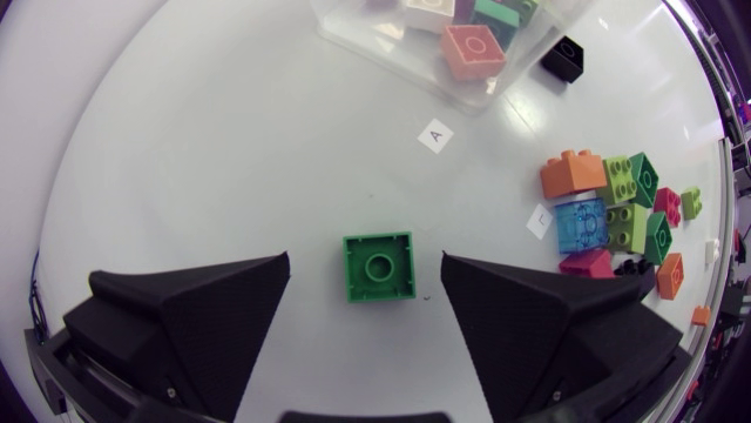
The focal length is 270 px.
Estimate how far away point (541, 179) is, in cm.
14.2
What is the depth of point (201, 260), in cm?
14.6
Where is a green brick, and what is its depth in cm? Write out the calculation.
Pixel: (379, 268)
Opposite edges: (346, 269), (412, 264)
Size in pixels = √((412 - 346)² + (269 - 264)²) = 66 px
Actual size ≈ 3.1 cm
Depth = focal length × actual size / size in pixels = 270 × 3.1 / 66 = 12.7 cm
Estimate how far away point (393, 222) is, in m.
0.143
